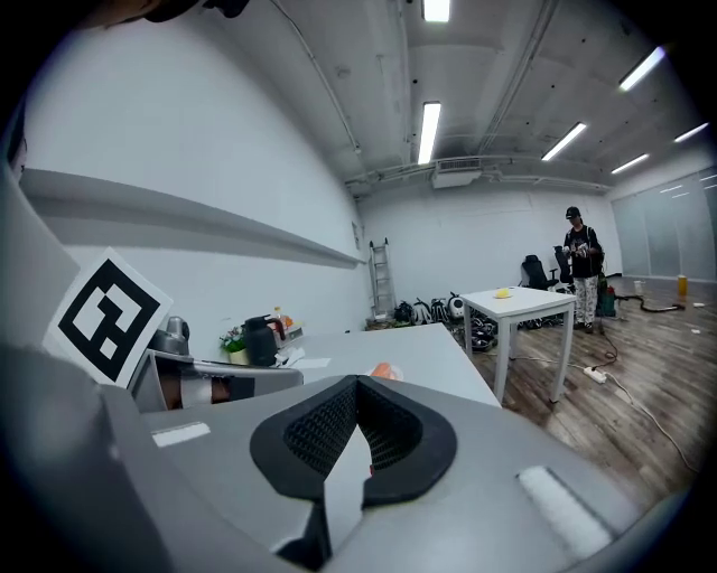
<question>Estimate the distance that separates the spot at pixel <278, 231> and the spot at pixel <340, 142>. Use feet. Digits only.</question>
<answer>6.6</answer>
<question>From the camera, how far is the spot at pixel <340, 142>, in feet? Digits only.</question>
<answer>6.6</answer>
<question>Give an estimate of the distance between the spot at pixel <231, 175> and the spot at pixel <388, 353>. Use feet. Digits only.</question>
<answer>3.7</answer>
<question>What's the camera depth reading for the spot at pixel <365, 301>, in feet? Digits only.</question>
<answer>11.1</answer>
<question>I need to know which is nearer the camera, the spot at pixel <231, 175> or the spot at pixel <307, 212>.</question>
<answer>spot at pixel <231, 175></answer>
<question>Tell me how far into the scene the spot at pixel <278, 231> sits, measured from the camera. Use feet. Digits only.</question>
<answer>3.4</answer>
